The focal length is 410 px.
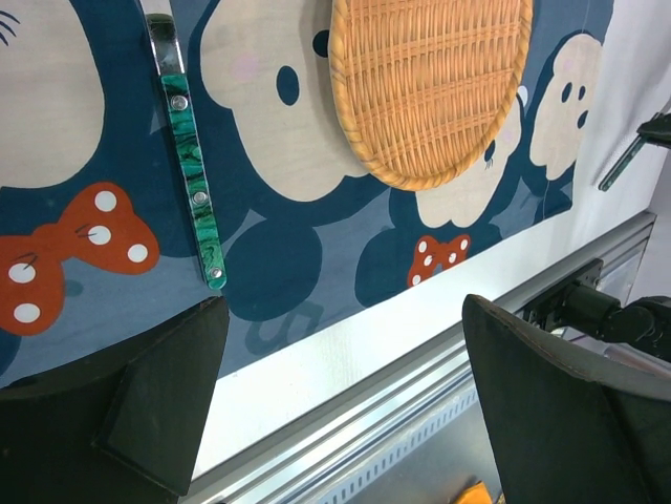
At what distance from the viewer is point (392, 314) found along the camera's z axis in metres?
0.359

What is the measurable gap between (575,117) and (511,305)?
221mm

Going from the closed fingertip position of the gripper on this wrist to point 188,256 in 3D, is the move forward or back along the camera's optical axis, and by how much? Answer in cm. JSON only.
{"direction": "forward", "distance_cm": 7.4}

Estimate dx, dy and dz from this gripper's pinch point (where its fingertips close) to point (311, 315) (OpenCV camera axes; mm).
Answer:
(-22, 26, 148)

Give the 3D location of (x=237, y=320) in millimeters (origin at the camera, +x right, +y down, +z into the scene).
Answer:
(-65, 43, 259)

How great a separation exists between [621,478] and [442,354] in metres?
0.392

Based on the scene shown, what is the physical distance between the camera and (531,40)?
0.330 m

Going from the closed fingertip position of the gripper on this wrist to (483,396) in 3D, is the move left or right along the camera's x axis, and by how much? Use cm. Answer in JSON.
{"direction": "right", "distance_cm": 4.3}

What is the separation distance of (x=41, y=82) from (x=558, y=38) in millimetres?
380

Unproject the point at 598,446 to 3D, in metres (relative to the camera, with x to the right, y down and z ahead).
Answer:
(0.044, 0.033, 0.069)

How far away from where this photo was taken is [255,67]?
204 millimetres

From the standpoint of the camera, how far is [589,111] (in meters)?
0.438

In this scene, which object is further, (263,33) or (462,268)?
(462,268)

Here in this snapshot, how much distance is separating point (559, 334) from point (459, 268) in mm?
314

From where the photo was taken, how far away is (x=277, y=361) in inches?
11.65

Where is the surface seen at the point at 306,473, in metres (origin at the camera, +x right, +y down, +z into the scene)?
(-0.031, 0.201, 0.372)

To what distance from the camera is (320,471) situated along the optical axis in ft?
1.259

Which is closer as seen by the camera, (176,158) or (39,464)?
(39,464)

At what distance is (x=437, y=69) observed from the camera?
0.898 ft

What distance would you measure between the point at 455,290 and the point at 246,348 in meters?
0.225

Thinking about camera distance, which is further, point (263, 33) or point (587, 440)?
point (263, 33)

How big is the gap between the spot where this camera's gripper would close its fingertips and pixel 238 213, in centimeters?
10.9

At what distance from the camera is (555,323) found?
1.950ft

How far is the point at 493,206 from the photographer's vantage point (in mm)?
391

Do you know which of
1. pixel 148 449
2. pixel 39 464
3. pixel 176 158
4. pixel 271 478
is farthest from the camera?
pixel 271 478

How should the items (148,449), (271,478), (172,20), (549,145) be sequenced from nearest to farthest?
(148,449) → (172,20) → (271,478) → (549,145)

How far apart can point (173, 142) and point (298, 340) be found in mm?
165
